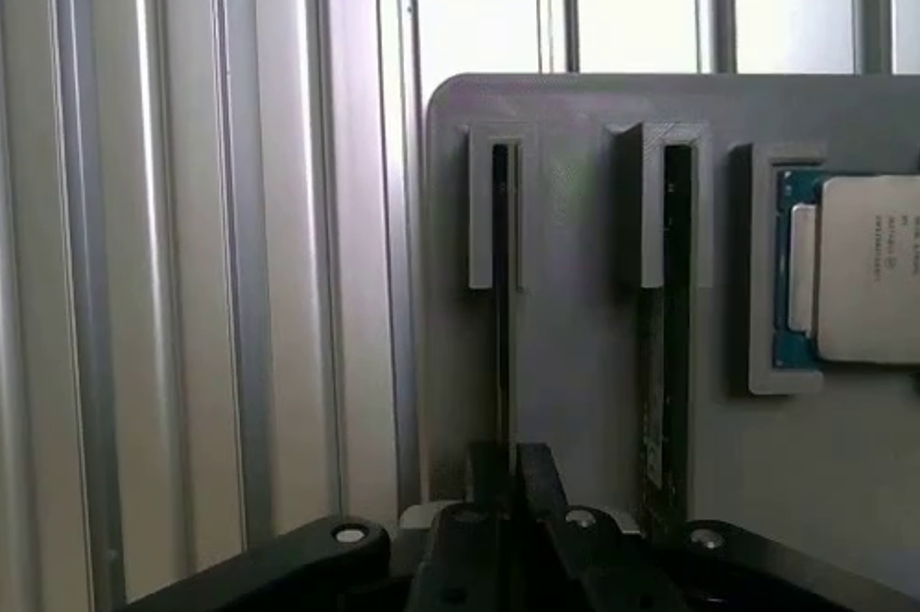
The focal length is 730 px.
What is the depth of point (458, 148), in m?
0.18
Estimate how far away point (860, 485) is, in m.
0.18
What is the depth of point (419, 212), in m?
0.18
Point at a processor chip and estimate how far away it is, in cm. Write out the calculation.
Location: (900, 236)
Opposite edges: (897, 362), (903, 176)
Apparent span = √((903 - 897)² + (362 - 176)²) = 186 px
True span ≈ 4.2 cm
Depth = focal length · true span / apparent span = 730 · 4.2 / 186 = 16.5 cm
